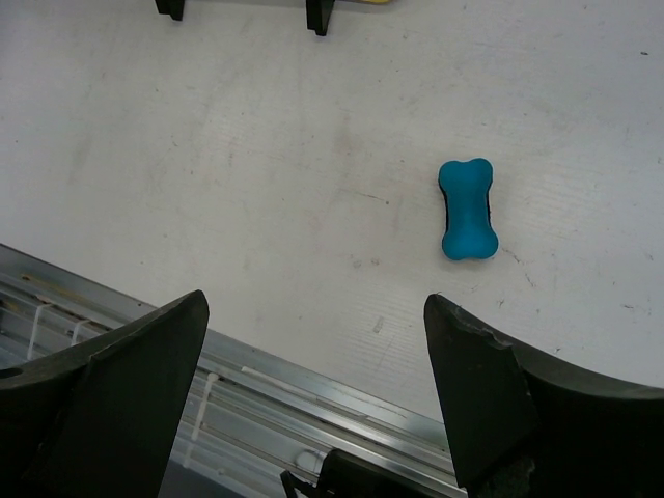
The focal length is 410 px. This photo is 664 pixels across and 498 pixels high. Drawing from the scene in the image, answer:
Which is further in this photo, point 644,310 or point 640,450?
point 644,310

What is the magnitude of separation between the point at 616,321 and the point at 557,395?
0.911ft

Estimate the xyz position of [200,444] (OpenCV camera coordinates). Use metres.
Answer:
(-0.125, 0.181, 0.384)

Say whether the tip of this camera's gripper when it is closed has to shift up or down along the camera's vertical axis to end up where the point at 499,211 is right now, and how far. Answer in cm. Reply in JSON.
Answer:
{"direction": "up", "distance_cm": 5.0}

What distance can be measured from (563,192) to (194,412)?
0.37 m

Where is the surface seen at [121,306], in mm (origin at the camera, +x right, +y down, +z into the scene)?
(-211, 52, 405)

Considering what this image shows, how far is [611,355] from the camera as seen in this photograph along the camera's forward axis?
285 millimetres

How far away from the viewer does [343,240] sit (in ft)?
1.11

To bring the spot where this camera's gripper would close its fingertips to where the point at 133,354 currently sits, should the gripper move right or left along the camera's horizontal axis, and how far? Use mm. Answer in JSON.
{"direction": "left", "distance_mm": 40}

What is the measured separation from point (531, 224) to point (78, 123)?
440mm

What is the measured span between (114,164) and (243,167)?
0.14m

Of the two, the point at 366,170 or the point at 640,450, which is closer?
the point at 640,450

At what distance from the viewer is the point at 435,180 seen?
317 mm

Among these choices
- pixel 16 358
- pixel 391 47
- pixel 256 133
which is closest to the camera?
pixel 391 47

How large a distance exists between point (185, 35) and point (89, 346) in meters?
0.37

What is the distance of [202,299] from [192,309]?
0.01 meters

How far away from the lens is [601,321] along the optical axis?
0.29 meters

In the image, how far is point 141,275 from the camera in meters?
0.40

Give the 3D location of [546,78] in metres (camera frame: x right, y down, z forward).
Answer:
(0.156, -0.129, 0.292)

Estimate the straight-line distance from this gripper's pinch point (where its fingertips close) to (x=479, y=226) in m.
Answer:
0.18

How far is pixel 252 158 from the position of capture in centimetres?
36.0

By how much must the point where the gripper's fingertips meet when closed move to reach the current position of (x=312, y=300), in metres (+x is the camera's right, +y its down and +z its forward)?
(-0.010, 0.022, 0.198)

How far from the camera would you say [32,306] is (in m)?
0.44

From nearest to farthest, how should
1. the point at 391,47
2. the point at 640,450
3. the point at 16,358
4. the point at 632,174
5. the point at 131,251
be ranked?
the point at 640,450, the point at 632,174, the point at 391,47, the point at 131,251, the point at 16,358

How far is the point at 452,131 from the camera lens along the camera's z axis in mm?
312

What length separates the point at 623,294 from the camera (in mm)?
282

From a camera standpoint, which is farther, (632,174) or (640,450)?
(632,174)
